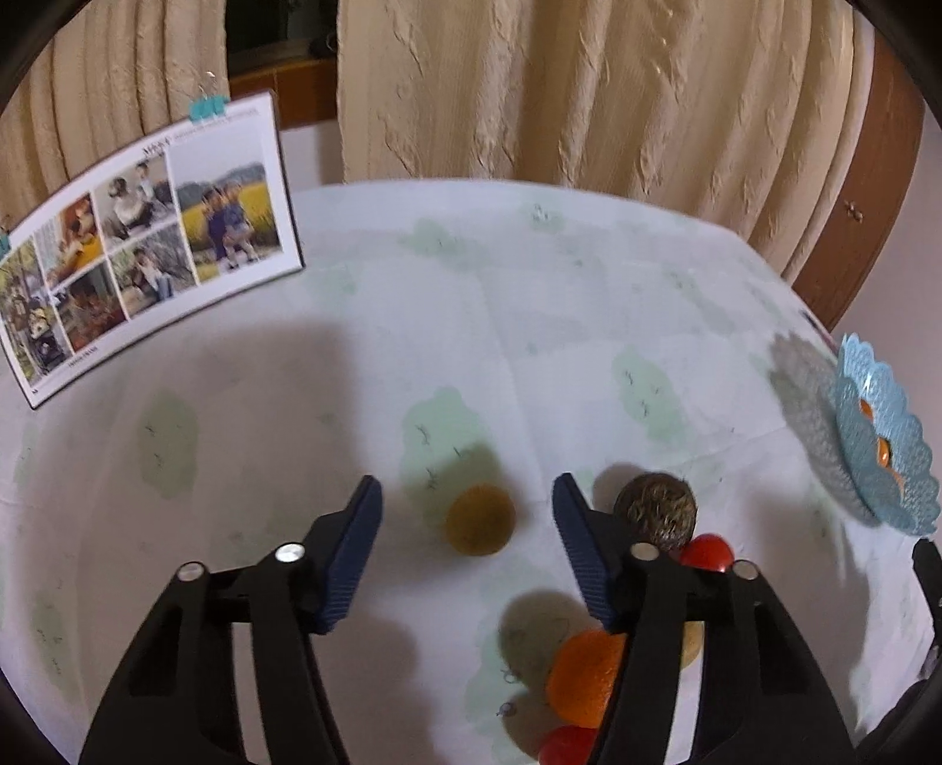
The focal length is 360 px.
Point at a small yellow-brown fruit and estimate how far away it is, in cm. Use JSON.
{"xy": [480, 520], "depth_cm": 12.4}
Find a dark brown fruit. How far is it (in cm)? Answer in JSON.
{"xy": [657, 515], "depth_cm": 12.9}
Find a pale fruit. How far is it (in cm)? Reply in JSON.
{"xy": [692, 644], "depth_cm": 9.2}
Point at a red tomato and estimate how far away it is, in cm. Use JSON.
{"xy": [706, 552], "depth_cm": 11.7}
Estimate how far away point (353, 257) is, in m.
0.255
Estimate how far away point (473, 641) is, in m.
0.112
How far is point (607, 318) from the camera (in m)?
0.235
